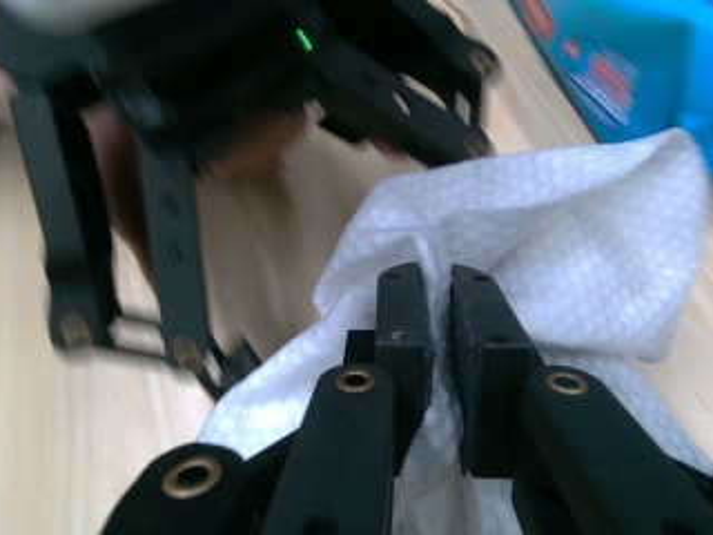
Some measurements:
In this photo, of the surface at [61, 382] and the wipe near [567, 235], the one closer to the camera is the wipe near [567, 235].
Measured from the camera, the surface at [495, 192] is 9.5 centimeters away.
Relative to the camera, the surface at [604, 328] sits at a depth of 9.5 centimeters.
Along the camera's viewing axis, the surface at [350, 197] is 19.7 centimeters out.
The surface at [47, 406] appears at a camera distance of 16.3 centimeters.
The z-distance from the camera to the surface at [353, 270] is 9.4 centimeters.
